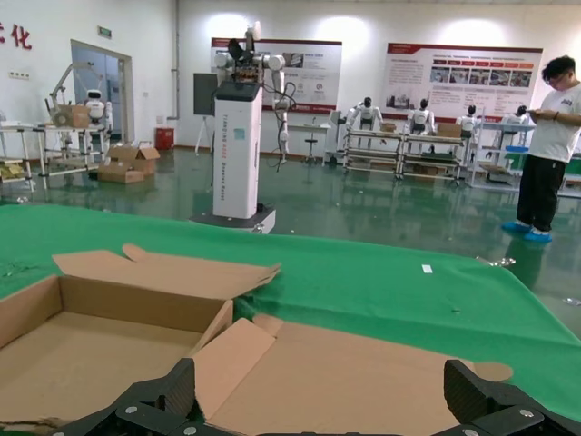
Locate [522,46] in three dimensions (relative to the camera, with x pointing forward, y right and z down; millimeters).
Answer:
(5584, 3653, -2755)

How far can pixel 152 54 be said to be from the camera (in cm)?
636.9

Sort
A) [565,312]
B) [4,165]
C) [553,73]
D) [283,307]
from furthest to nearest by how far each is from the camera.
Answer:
[4,165] → [553,73] → [565,312] → [283,307]

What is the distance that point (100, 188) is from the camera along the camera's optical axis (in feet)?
14.344

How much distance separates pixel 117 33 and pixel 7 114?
7.317 ft

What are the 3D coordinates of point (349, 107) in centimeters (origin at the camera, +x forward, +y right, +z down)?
(631.7, 102.2, -200.1)

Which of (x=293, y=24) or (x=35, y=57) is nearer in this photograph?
(x=35, y=57)

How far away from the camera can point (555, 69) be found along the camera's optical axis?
288.6 cm

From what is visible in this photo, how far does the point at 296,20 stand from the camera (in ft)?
19.998

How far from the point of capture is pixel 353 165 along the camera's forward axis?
20.428ft

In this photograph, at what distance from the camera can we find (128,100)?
6171mm

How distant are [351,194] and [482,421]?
4635 mm

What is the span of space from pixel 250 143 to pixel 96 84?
441.3 cm

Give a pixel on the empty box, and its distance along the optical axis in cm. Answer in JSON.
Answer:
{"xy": [92, 349], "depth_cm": 41.8}

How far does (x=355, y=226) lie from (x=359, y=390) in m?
3.174

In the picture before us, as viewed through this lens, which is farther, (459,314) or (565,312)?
(565,312)

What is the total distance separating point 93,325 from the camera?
46.6 cm

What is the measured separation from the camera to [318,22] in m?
6.053

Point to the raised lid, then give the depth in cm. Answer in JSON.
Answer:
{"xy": [363, 364], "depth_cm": 40.8}
